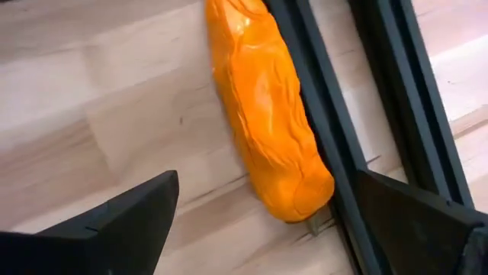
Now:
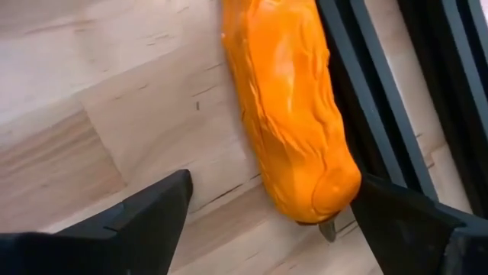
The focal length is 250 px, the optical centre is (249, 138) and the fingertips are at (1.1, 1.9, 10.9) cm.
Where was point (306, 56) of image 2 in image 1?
[281, 88]
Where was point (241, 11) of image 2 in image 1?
[227, 53]
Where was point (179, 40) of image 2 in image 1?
[171, 65]
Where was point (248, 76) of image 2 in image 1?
[235, 105]
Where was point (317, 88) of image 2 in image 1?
[291, 113]
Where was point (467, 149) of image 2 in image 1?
[418, 170]
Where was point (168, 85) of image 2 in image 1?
[161, 100]
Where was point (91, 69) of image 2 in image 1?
[94, 85]
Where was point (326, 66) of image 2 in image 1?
[298, 94]
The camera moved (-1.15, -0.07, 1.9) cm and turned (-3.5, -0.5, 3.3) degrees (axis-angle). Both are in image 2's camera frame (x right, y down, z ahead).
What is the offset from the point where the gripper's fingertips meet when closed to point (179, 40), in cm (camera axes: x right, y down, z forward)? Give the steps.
In image 1: (171, 65)
Lens distortion: small
Without the rotation = (171, 65) rotated by (3.5, 0.5, -3.3) degrees = (167, 53)
Disparity in y = 53 − 40 = 13 px
Pixels from centre = 53 − 138 = -85 px
Depth = (focal length × move down − pixels from centre × move ahead) ÷ disparity = (250 × (-0.07) − (-85) × 1.9) ÷ 13 = (-17.5 − (-161.5)) ÷ 13 = 144 ÷ 13 = 11.1 cm
Right of the camera = (x − centre x) × depth ÷ focal length = (179 − 249) × 11.1 ÷ 250 = -3.1 cm
Down from the camera = (y − centre y) × depth ÷ focal length = (40 − 138) × 11.1 ÷ 250 = -4.4 cm
From the fingertips = (right, down, depth) − fingertips = (-3.1, -4.4, 11.1) − (1.1, 1.9, 10.9) = (-4.2, -6.3, 0.2) cm
Between the fingers? no
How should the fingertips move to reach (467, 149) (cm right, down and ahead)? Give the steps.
In image 1: (418, 170)
Lens distortion: small
Without the rotation = (418, 170) rotated by (3.5, 0.5, -3.3) degrees = (422, 145)
Disparity in x = 422 − 467 = -45 px
Pixels from centre = 422 − 249 = 173 px
Depth = (focal length × move right − pixels from centre × move ahead) ÷ disparity = (250 × (-1.15) − 173 × 1.9) ÷ (-45) = (-287.5 − 328.7) ÷ (-45) = -616.2 ÷ (-45) = 13.7 cm
Right of the camera ≈ 12.2 cm
Down from the camera ≈ 0.6 cm
From the fingertips = (right, down, depth) − fingertips = (12.2, 0.6, 13.7) − (1.1, 1.9, 10.9) = (11.1, -1.3, 2.8) cm
Between the fingers? no
